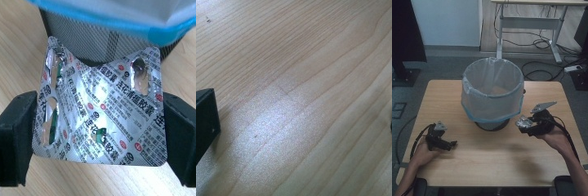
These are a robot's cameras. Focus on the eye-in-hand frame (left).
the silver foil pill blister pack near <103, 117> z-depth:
8.8 centimetres
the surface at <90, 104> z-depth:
9.0 centimetres
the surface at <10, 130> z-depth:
6.5 centimetres
